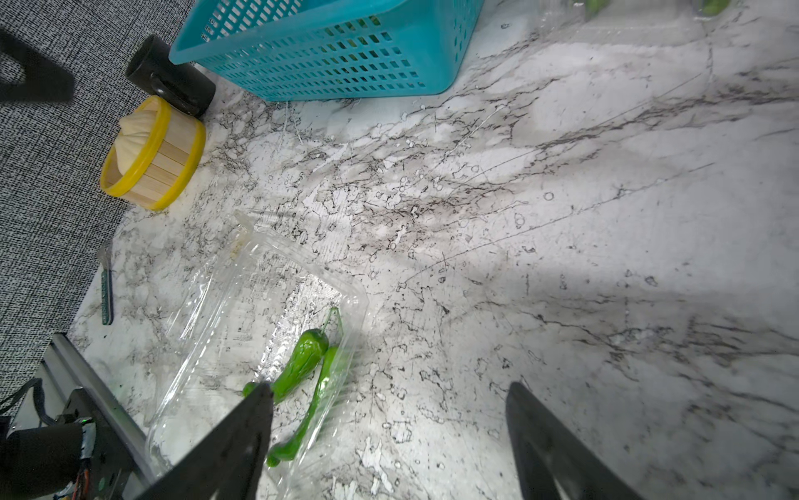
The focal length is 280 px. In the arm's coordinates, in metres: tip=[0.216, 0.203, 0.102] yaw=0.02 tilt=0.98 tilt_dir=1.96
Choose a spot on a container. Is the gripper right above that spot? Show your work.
Container: pixel (259, 294)
Where the gripper would land: (462, 391)
Gap right in the image ~ -0.197 m
Gap up in the image ~ 0.078 m
Image right, in the arm's axes = (cos(yaw), sin(yaw)) = (cos(0.02), sin(0.02)) = (1.000, 0.020)
Image up, in the arm's axes = (-sin(yaw), cos(yaw)) = (-0.020, 1.000)
Move = gap right * image right + gap up * image up = -0.197 * (1.000, 0.020) + 0.078 * (-0.020, 1.000) = (-0.199, 0.074) m
New position = tip + move = (0.216, 0.203) + (-0.199, 0.074) = (0.017, 0.277) m
Length of the move = sqrt((-0.199)**2 + 0.074**2) = 0.212 m
Lined up (within 0.02 m)? 0.212 >= 0.02, so no
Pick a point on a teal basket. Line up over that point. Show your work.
Teal basket: pixel (292, 49)
Where the gripper would land: (462, 391)
Gap right in the image ~ -0.099 m
Gap up in the image ~ 0.249 m
Image right, in the arm's axes = (cos(yaw), sin(yaw)) = (cos(0.02), sin(0.02)) = (1.000, 0.020)
Image up, in the arm's axes = (-sin(yaw), cos(yaw)) = (-0.020, 1.000)
Move = gap right * image right + gap up * image up = -0.099 * (1.000, 0.020) + 0.249 * (-0.020, 1.000) = (-0.104, 0.247) m
New position = tip + move = (0.216, 0.203) + (-0.104, 0.247) = (0.112, 0.450) m
Length of the move = sqrt((-0.104)**2 + 0.247**2) = 0.268 m
Lined up already (within 0.02 m)? 0.268 >= 0.02, so no
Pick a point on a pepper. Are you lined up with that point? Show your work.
Pepper: pixel (284, 450)
Where the gripper would land: (462, 391)
Gap right in the image ~ -0.121 m
Gap up in the image ~ -0.037 m
Image right, in the arm's axes = (cos(yaw), sin(yaw)) = (cos(0.02), sin(0.02)) = (1.000, 0.020)
Image up, in the arm's axes = (-sin(yaw), cos(yaw)) = (-0.020, 1.000)
Move = gap right * image right + gap up * image up = -0.121 * (1.000, 0.020) + (-0.037) * (-0.020, 1.000) = (-0.120, -0.039) m
New position = tip + move = (0.216, 0.203) + (-0.120, -0.039) = (0.096, 0.164) m
Length of the move = sqrt((-0.120)**2 + (-0.039)**2) = 0.126 m
Lined up (within 0.02 m)? 0.126 >= 0.02, so no
